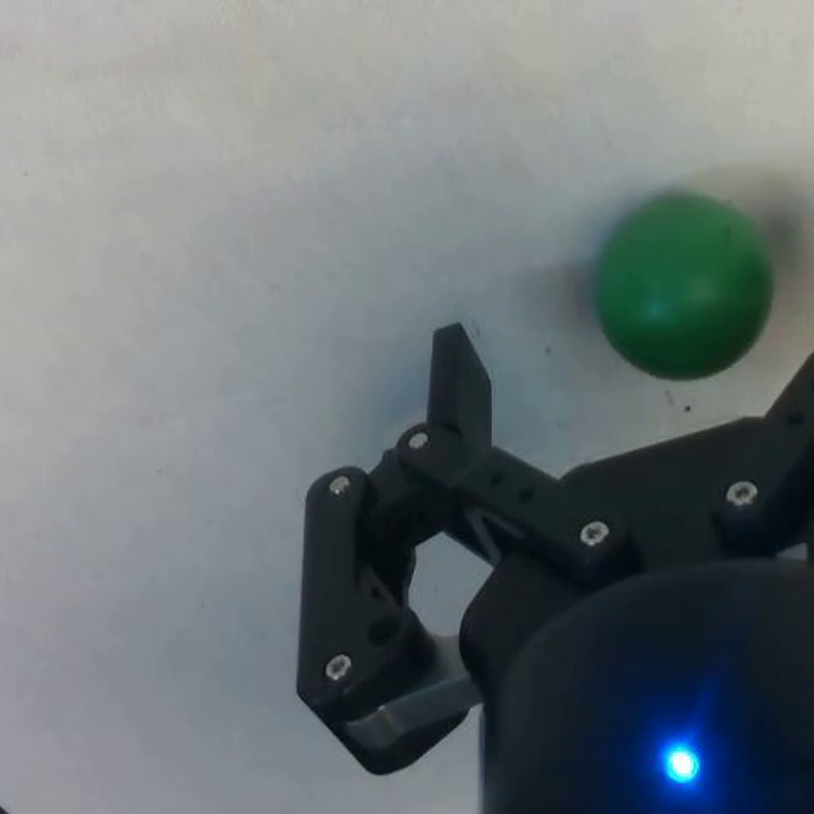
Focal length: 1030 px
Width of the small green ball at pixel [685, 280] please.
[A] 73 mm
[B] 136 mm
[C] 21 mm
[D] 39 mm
D
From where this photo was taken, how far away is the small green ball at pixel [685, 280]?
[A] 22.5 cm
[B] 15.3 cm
A
